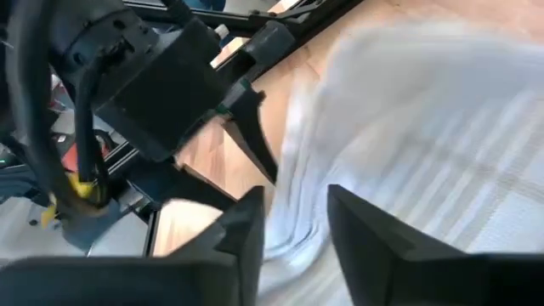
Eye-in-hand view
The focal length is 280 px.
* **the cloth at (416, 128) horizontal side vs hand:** right
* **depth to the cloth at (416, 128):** 176 millimeters
